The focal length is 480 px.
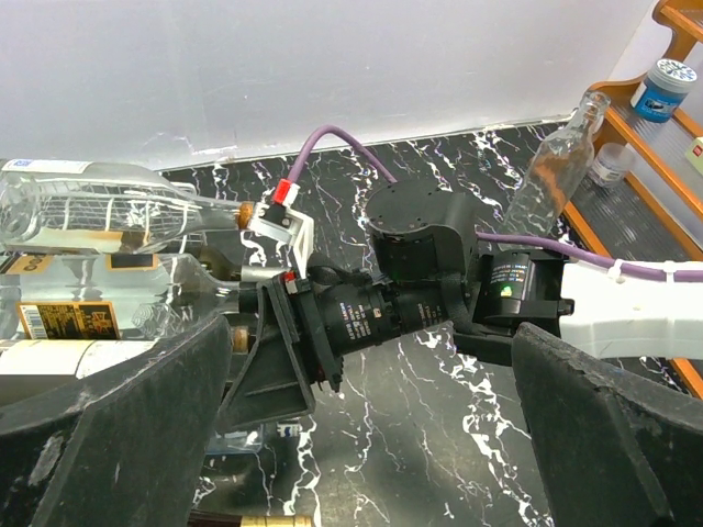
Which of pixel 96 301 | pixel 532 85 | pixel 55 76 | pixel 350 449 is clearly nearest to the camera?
pixel 96 301

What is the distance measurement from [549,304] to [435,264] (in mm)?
81

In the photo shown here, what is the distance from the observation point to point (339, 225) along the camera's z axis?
2.314 feet

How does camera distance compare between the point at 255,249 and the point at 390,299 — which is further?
the point at 255,249

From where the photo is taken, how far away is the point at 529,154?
87.0 centimetres

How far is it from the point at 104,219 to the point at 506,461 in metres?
0.506

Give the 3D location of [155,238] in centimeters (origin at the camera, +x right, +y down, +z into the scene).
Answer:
(-20.2, -2.5, 50.2)

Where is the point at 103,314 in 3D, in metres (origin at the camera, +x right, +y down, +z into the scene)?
(-0.202, 0.042, 0.397)

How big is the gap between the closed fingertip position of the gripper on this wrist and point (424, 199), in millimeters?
180

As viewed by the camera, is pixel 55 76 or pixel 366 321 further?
pixel 55 76

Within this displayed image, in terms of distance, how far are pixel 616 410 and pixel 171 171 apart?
75.0cm

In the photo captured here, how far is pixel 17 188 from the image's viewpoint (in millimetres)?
452

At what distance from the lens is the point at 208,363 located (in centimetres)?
13.2

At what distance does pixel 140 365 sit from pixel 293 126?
731mm

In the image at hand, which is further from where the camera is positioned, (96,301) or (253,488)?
(253,488)

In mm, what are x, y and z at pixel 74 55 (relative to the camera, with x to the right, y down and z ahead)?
(-344, -258, 604)

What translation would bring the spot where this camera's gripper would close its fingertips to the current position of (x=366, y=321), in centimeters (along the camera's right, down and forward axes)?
(0.6, 2.2, 19.1)

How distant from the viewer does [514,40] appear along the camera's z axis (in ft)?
2.617

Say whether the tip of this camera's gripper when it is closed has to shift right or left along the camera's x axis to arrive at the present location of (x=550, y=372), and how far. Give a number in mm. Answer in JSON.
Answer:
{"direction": "right", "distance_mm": 43}

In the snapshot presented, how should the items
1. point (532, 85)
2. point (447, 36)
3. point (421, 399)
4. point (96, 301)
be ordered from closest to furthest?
point (96, 301)
point (421, 399)
point (447, 36)
point (532, 85)

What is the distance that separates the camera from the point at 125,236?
0.505 m

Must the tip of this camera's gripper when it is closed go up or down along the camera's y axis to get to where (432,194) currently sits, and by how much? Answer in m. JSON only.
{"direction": "up", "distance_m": 0.065}

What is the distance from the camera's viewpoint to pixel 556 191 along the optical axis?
603mm

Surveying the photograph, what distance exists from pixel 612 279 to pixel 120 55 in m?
0.630

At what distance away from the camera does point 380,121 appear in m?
0.838

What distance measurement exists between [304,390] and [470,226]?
16.2cm

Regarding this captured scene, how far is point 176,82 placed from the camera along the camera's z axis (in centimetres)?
67.3
